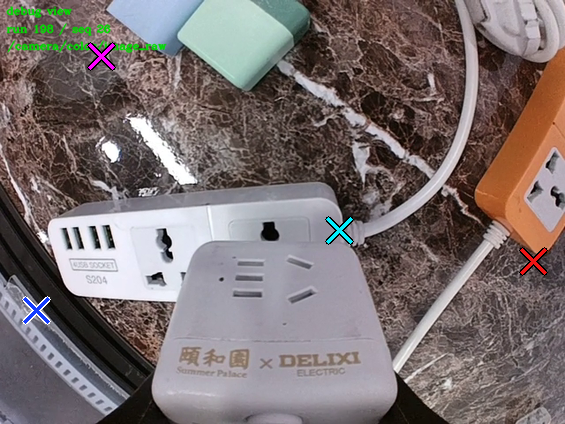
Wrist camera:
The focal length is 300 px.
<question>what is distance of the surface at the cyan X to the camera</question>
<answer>0.125 metres</answer>
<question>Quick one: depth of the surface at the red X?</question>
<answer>0.151 metres</answer>
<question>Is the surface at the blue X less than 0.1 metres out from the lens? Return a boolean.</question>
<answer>False</answer>
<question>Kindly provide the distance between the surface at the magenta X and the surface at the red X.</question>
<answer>0.301 metres</answer>
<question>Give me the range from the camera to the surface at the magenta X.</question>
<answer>0.137 metres</answer>
